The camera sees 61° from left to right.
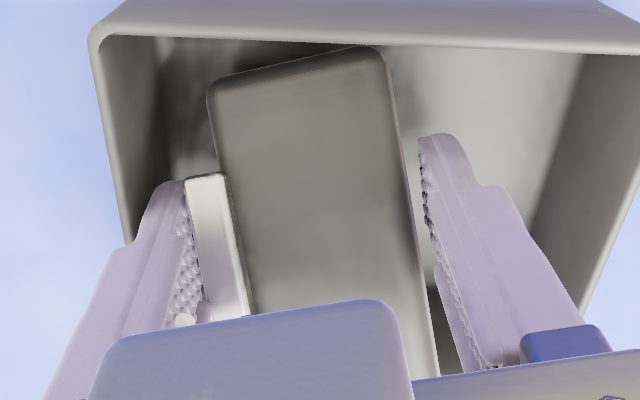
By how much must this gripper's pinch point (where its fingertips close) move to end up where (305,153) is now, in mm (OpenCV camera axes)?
(-1, -11, -19)

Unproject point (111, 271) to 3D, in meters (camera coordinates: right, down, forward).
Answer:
(-0.047, 0.016, 0.121)

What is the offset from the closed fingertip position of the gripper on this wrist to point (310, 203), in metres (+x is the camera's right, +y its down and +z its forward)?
(0.000, 0.001, -0.018)

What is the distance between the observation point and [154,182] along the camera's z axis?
0.16 m

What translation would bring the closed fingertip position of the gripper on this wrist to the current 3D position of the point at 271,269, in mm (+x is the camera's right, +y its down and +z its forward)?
(-10, 19, -12)

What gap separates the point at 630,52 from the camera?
116 millimetres

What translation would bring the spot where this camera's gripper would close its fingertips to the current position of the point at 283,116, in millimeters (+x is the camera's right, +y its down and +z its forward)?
(-7, -21, -19)

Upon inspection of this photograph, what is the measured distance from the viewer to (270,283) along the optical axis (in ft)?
0.48

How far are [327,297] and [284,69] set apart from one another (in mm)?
60

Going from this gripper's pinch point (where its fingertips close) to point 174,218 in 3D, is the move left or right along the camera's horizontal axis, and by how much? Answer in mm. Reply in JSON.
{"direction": "left", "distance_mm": 34}

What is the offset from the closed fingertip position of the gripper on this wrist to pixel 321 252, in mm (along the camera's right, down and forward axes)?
(3, 14, -17)

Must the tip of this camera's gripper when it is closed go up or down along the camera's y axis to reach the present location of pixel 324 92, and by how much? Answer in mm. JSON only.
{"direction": "up", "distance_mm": 26}

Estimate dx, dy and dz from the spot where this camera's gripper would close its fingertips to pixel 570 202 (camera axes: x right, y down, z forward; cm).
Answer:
(7.8, 0.1, 0.5)

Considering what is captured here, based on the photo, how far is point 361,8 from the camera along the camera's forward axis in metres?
0.13

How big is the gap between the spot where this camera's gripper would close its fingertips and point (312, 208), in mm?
18

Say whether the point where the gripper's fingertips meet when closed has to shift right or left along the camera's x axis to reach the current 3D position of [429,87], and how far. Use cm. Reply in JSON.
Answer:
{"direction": "right", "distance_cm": 3.6}

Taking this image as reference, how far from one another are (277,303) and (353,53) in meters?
0.07

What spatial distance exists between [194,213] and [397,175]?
5.4 centimetres

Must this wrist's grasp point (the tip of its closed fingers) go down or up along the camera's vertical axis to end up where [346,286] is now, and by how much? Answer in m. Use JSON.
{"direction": "down", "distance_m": 0.023}

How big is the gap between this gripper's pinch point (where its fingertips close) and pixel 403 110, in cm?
4.0
